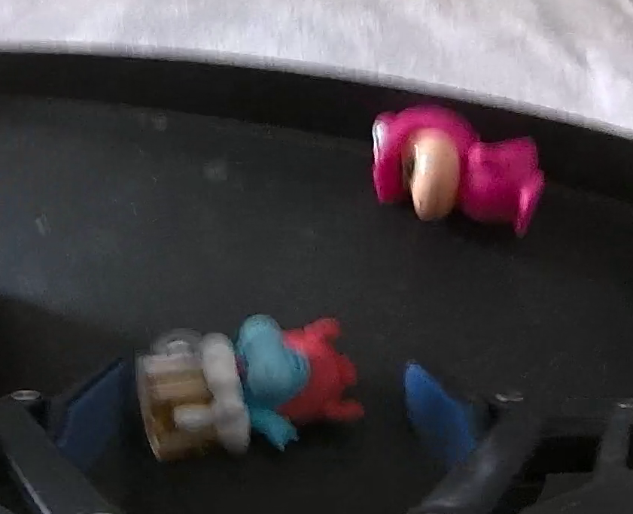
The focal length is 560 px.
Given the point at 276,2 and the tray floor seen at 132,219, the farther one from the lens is the point at 276,2.
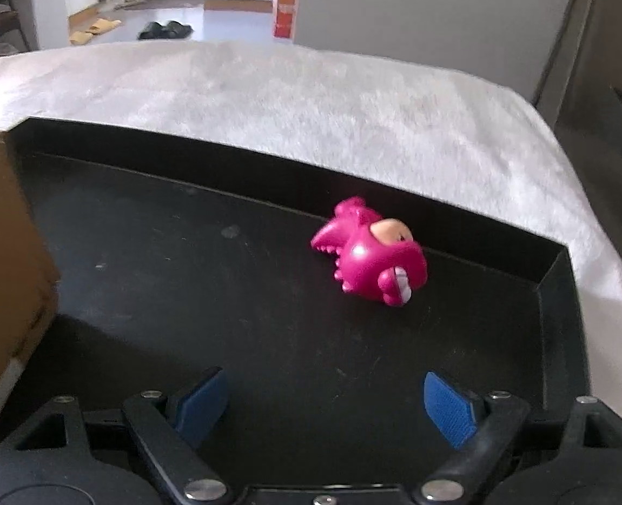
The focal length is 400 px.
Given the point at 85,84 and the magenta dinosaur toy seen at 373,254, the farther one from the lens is the point at 85,84.
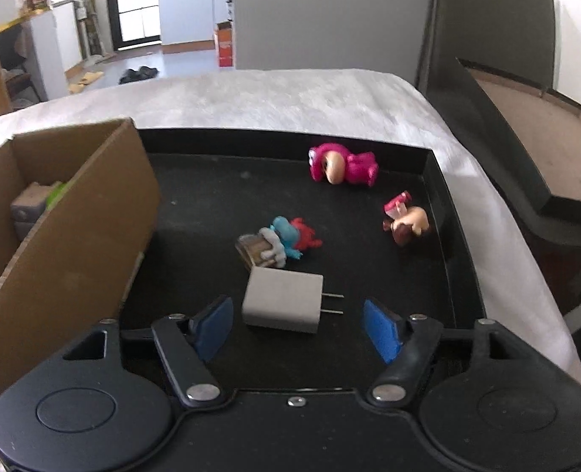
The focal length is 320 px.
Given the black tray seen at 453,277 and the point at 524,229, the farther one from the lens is the point at 524,229.
